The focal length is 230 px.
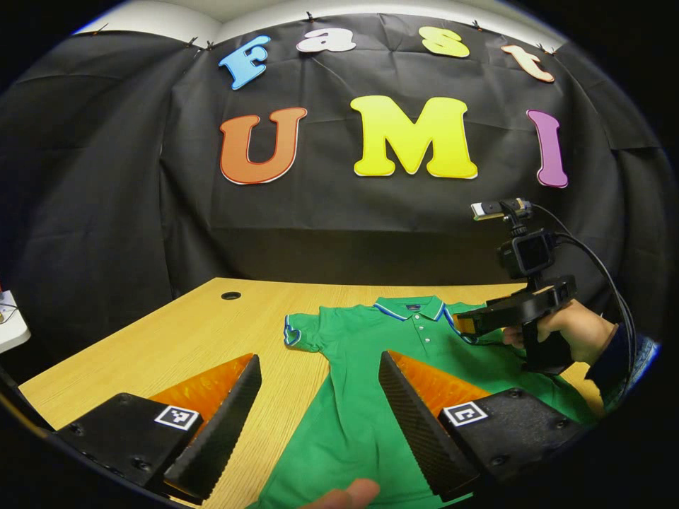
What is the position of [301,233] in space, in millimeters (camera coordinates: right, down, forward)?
(-105, -67, 625)

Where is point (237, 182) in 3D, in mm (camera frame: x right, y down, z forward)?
(-310, -253, 614)

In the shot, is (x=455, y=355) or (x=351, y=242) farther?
(x=351, y=242)

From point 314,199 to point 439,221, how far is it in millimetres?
352

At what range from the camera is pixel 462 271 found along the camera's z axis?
60.1cm

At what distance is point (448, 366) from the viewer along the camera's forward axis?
0.285 m

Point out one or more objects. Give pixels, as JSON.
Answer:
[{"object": "pale wood-grain worktop", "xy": [182, 332]}, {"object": "small white side table", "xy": [2, 332]}]

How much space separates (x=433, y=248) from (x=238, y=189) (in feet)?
1.987

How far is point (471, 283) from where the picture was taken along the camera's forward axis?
23.92 inches

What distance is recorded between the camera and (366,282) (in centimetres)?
63.9

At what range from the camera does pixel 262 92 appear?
1.797 feet

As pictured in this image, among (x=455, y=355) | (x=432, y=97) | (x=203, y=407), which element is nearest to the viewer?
(x=203, y=407)

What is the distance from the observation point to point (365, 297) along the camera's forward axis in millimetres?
574

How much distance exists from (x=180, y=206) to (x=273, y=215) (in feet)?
1.241

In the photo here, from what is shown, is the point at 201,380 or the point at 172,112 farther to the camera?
the point at 172,112

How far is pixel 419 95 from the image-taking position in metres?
0.499

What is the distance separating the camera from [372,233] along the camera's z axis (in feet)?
1.983

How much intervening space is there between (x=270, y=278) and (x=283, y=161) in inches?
15.87
